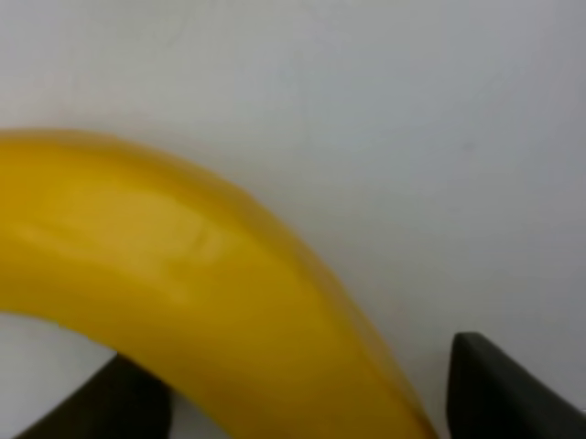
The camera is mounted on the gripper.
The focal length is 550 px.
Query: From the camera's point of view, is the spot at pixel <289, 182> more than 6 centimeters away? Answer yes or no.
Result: Yes.
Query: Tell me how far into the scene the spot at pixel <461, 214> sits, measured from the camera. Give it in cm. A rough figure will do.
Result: About 13 centimeters.
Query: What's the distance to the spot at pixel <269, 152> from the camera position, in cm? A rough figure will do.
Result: About 12 centimeters.
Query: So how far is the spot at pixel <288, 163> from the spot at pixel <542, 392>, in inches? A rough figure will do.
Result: About 3 inches.
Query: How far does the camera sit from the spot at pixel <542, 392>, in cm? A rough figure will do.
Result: About 11 centimeters.
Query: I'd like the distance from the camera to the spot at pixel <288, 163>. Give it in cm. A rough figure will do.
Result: About 12 centimeters.
